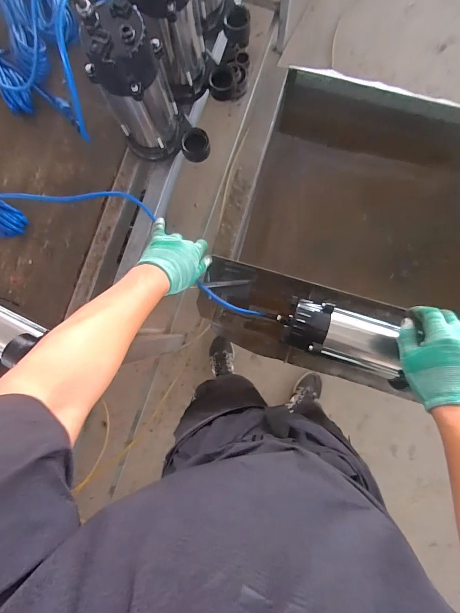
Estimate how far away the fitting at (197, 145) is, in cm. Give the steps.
Endpoints: (195, 127), (195, 163)
True size ≈ 7.1 cm
Size in the image = 163 - 127 = 36 px
Focal length ≈ 310 px
Distance from the camera = focal length · true size / size in the image = 310 · 7.1 / 36 = 61.1 cm
